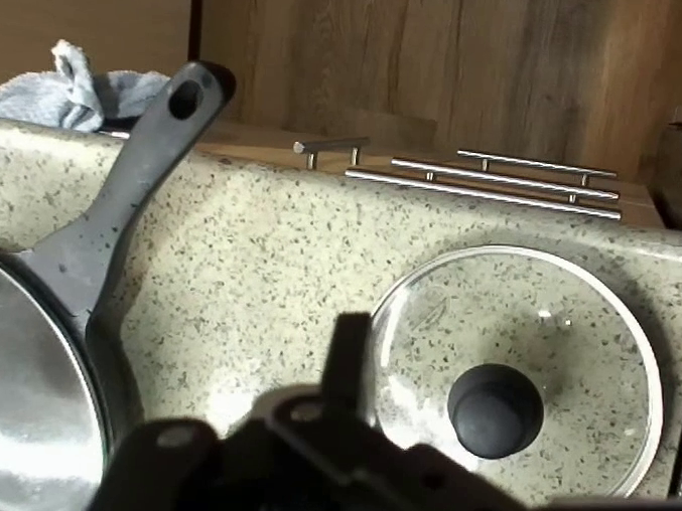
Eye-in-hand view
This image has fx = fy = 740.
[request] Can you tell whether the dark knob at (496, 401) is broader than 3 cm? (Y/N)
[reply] Y.
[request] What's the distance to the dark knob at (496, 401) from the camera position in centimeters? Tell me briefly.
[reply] Close to 40.8 cm.
